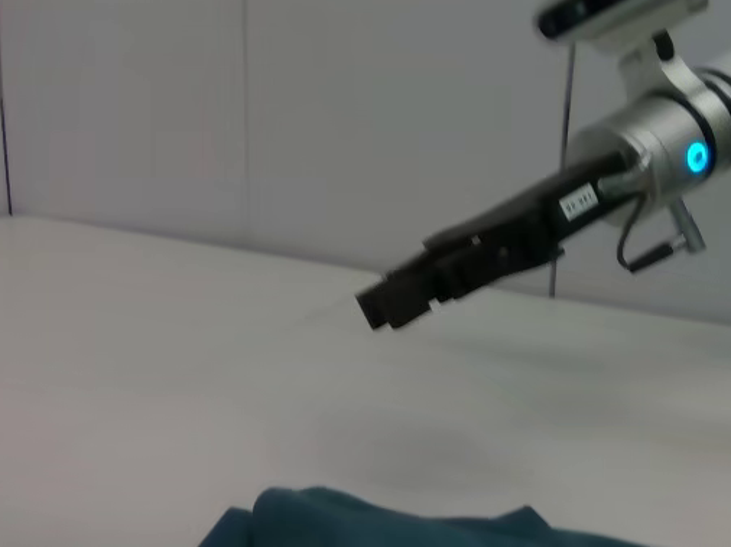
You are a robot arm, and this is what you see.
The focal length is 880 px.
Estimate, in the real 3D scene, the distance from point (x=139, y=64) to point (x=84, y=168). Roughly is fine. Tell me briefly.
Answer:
The real-world distance between point (x=139, y=64) and point (x=84, y=168) is approximately 167 mm.
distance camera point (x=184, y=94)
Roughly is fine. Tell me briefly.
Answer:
Along the camera's viewing axis, point (x=184, y=94) is 1067 mm out.
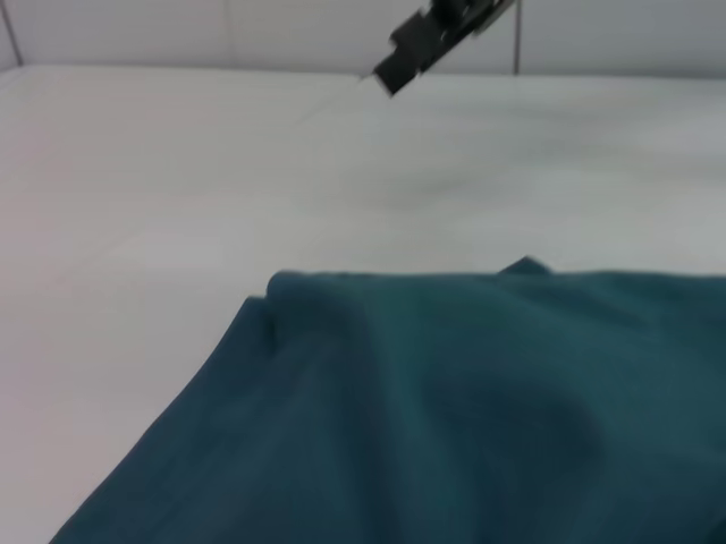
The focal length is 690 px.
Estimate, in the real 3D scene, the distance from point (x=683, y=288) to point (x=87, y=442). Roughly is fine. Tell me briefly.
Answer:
The real-world distance between point (x=683, y=288) and point (x=87, y=442) is approximately 309 mm.
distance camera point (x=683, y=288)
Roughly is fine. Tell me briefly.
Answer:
Along the camera's viewing axis, point (x=683, y=288) is 371 mm out.
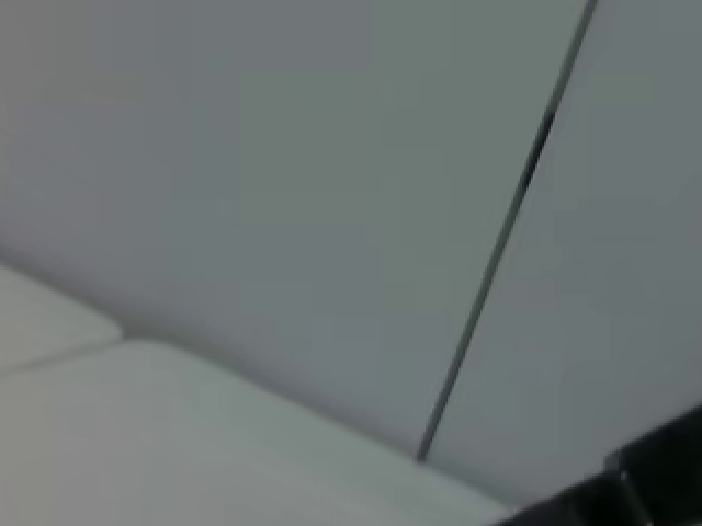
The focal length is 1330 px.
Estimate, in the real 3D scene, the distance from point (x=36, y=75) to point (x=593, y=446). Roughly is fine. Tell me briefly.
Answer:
The real-world distance between point (x=36, y=75) and point (x=593, y=446) is approximately 394 mm.
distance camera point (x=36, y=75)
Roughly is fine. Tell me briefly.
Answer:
Along the camera's viewing axis, point (x=36, y=75) is 809 mm out.
